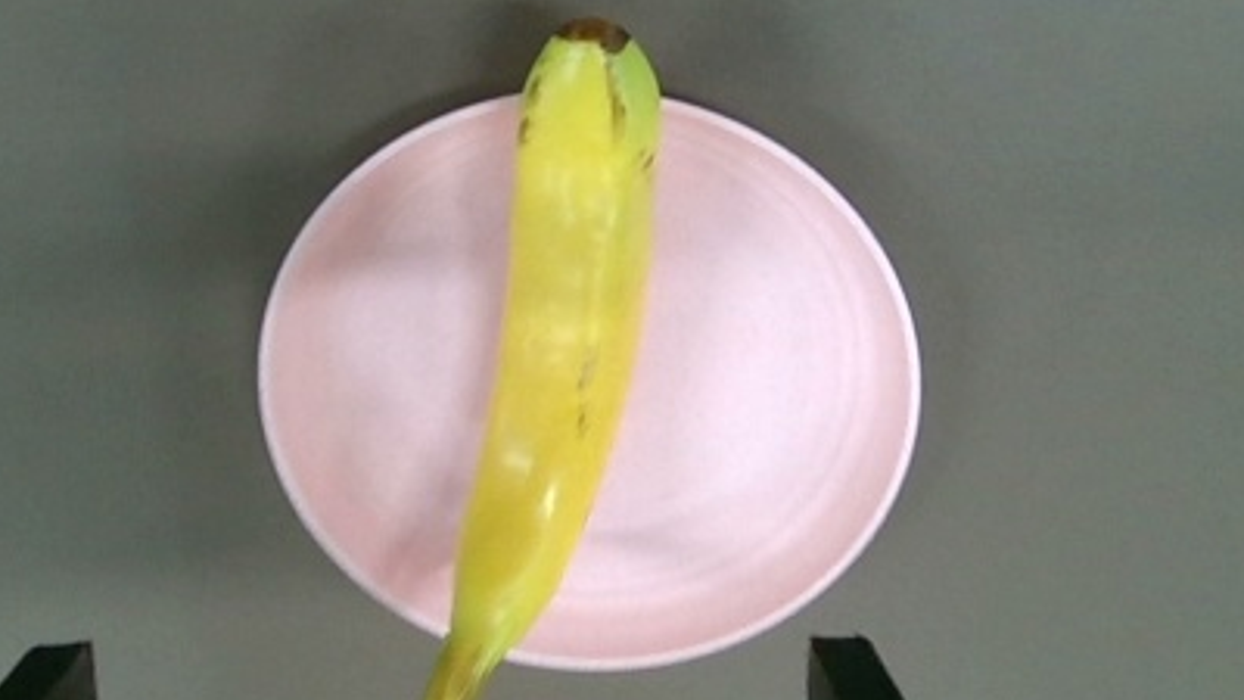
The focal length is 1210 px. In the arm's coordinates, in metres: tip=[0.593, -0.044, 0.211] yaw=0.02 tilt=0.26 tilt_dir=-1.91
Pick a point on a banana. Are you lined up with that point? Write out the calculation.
Banana: at (567, 346)
Where the gripper would land: (537, 248)
Gap right in the picture ≈ 0.007 m
Gap up in the picture ≈ -0.027 m
Picture right, in the arm's axes = (cos(yaw), sin(yaw)) = (cos(0.02), sin(0.02)) = (1.000, 0.020)
Picture up, in the arm's axes = (-sin(yaw), cos(yaw)) = (-0.020, 1.000)
Move = gap right × picture right + gap up × picture up = 0.007 × (1.000, 0.020) + (-0.027) × (-0.020, 1.000) = (0.008, -0.027) m
New position = tip + move = (0.593, -0.044) + (0.008, -0.027) = (0.601, -0.071) m
Distance to move = √(0.008² + (-0.027)²) = 0.028 m
Lined up (within 0.02 m)? 0.028 ≥ 0.02, so no
